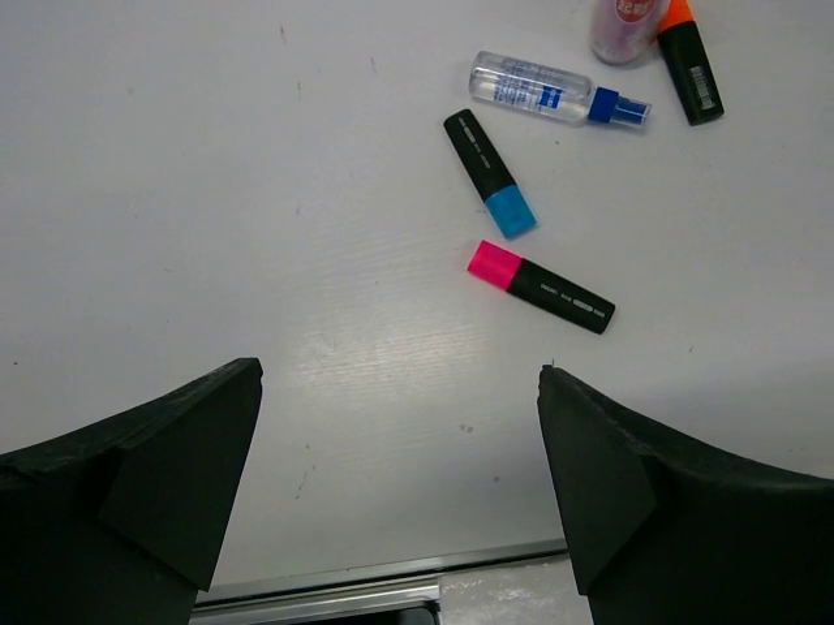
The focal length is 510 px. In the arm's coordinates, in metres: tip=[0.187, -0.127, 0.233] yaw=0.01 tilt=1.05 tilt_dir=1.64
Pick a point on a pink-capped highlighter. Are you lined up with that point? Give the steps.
Pink-capped highlighter: pixel (541, 285)
Going straight down, the gripper lands at: (440, 392)
Error right in the picture: about 0.071 m
Error up in the picture: about 0.073 m
Picture right, in the arm's axes = (cos(yaw), sin(yaw)) = (cos(0.01), sin(0.01)) = (1.000, 0.010)
Picture up, in the arm's axes = (-sin(yaw), cos(yaw)) = (-0.010, 1.000)
Move = error right * picture right + error up * picture up = 0.071 * (1.000, 0.010) + 0.073 * (-0.010, 1.000) = (0.070, 0.074) m
Goal = tip + move = (0.187, -0.127) + (0.070, 0.074) = (0.257, -0.053) m
Length of the move = sqrt(0.070^2 + 0.074^2) = 0.102 m
Lined up (within 0.02 m)? 0.102 >= 0.02, so no
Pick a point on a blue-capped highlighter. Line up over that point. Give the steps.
Blue-capped highlighter: pixel (490, 173)
Going straight down, the gripper lands at: (440, 392)
Error right in the picture: about 0.038 m
Error up in the picture: about 0.158 m
Picture right, in the arm's axes = (cos(yaw), sin(yaw)) = (cos(0.01), sin(0.01)) = (1.000, 0.010)
Picture up, in the arm's axes = (-sin(yaw), cos(yaw)) = (-0.010, 1.000)
Move = error right * picture right + error up * picture up = 0.038 * (1.000, 0.010) + 0.158 * (-0.010, 1.000) = (0.036, 0.158) m
Goal = tip + move = (0.187, -0.127) + (0.036, 0.158) = (0.223, 0.031) m
Length of the move = sqrt(0.036^2 + 0.158^2) = 0.162 m
Already lined up (within 0.02 m)? 0.162 >= 0.02, so no
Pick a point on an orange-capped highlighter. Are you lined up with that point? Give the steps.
Orange-capped highlighter: pixel (688, 59)
Going straight down, the gripper lands at: (440, 392)
Error right in the picture: about 0.180 m
Error up in the picture: about 0.238 m
Picture right, in the arm's axes = (cos(yaw), sin(yaw)) = (cos(0.01), sin(0.01)) = (1.000, 0.010)
Picture up, in the arm's axes = (-sin(yaw), cos(yaw)) = (-0.010, 1.000)
Move = error right * picture right + error up * picture up = 0.180 * (1.000, 0.010) + 0.238 * (-0.010, 1.000) = (0.178, 0.240) m
Goal = tip + move = (0.187, -0.127) + (0.178, 0.240) = (0.365, 0.113) m
Length of the move = sqrt(0.178^2 + 0.240^2) = 0.299 m
Lined up (within 0.02 m)? 0.299 >= 0.02, so no
